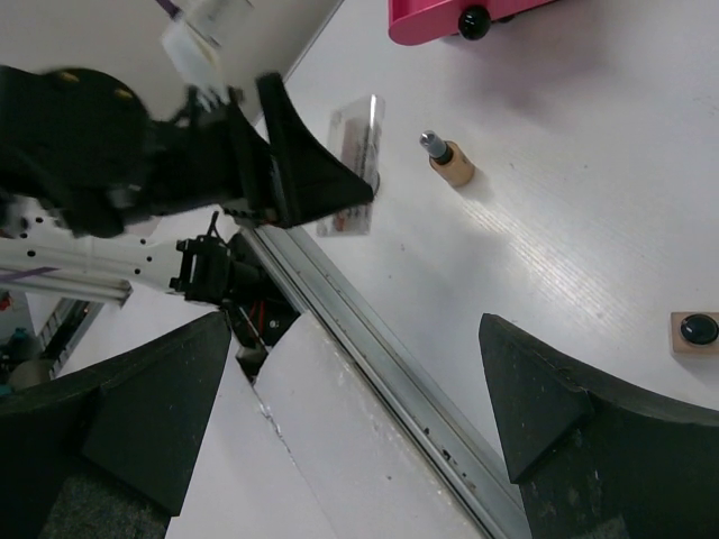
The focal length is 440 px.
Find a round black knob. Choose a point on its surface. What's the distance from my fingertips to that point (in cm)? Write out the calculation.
Where the fingertips would meet: pixel (351, 323), depth ≈ 14.9 cm
Round black knob: pixel (700, 328), depth ≈ 30.3 cm
Ahead = object depth - fingertip depth = 30.3 - 14.9 = 15.4 cm
Right of the fingertips ≈ 23.6 cm
Down from the fingertips ≈ 2.4 cm
Distance = √(ahead² + right² + down²) = √(15.4² + 23.6² + 2.4²) = 28.3 cm
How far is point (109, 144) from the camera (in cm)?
20.4
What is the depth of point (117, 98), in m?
0.206
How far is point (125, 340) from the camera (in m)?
0.832
